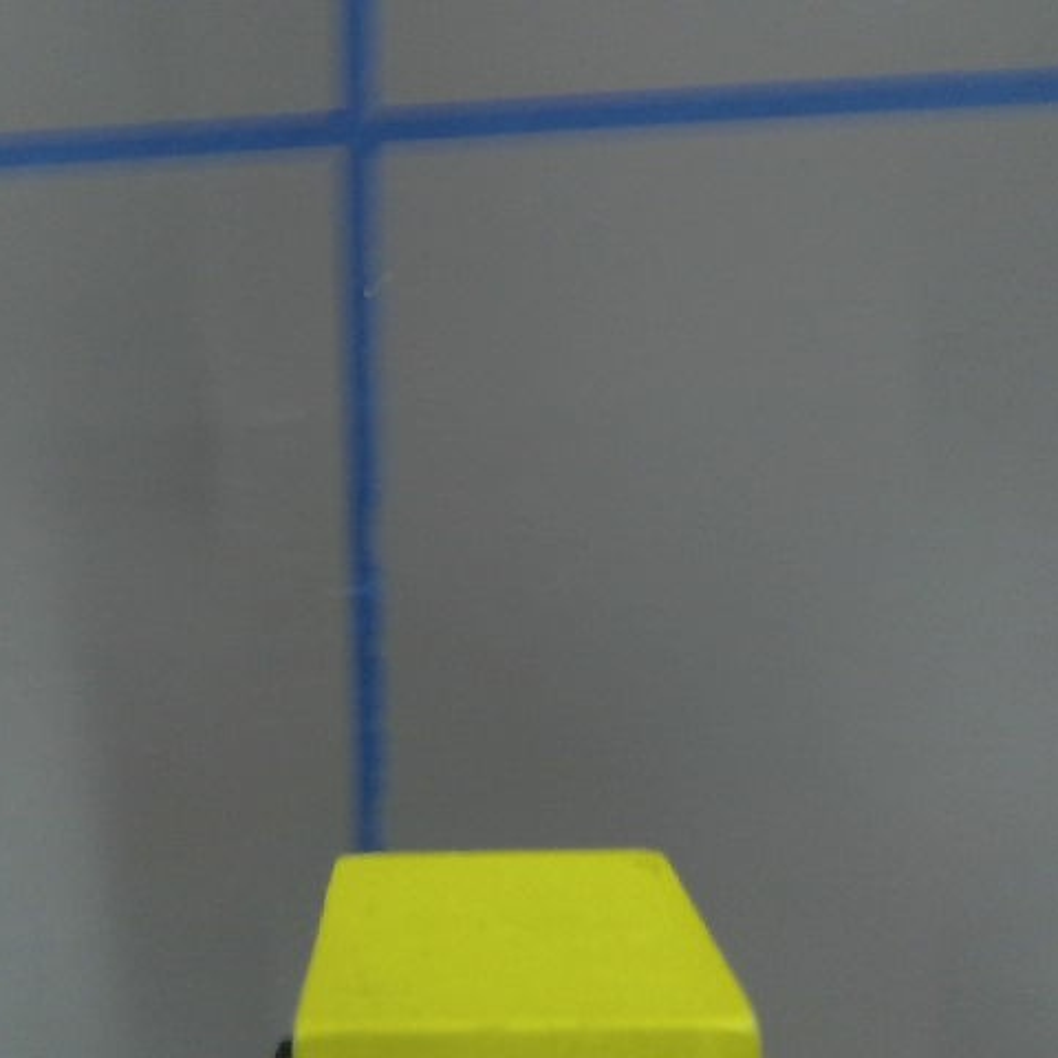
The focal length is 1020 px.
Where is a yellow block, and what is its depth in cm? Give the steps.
Position in the image: (633, 957)
Opposite edges: (314, 954), (719, 954)
Size in the image = 719 - 314 = 405 px
Actual size ~ 5.1 cm
Distance from the camera = focal length * actual size / size in the image = 1020 * 5.1 / 405 = 12.8 cm
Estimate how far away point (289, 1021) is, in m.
0.348
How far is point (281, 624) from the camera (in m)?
0.329
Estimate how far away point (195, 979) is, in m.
0.351
